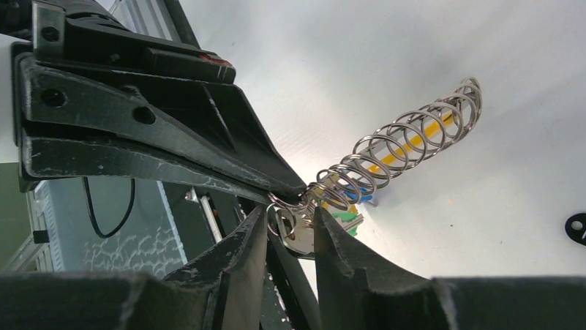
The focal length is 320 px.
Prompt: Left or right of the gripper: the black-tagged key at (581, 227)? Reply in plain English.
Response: Compared with the jaws, the black-tagged key at (581, 227) is off to the right.

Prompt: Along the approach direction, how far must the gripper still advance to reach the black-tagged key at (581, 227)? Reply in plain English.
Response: The axial distance from the jaws to the black-tagged key at (581, 227) is 2.7 cm.

